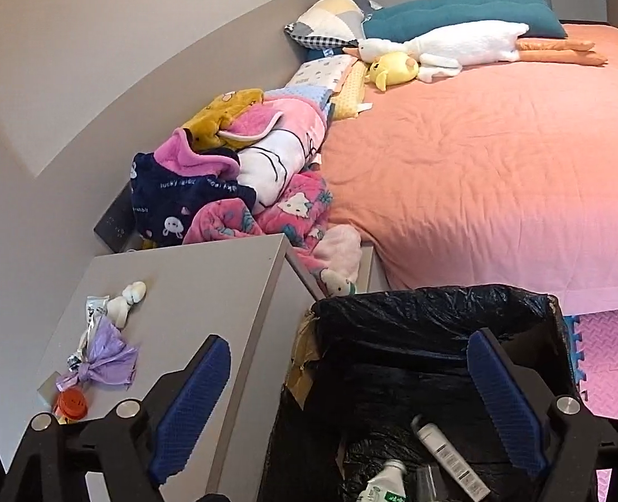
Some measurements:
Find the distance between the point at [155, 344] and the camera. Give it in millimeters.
389 mm
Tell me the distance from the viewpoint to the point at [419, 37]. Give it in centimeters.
122.3 cm
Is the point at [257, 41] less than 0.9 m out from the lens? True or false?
false
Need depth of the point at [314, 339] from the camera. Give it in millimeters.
457 mm
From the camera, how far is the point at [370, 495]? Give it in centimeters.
36.6 cm
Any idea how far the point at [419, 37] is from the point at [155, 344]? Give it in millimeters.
1491 mm
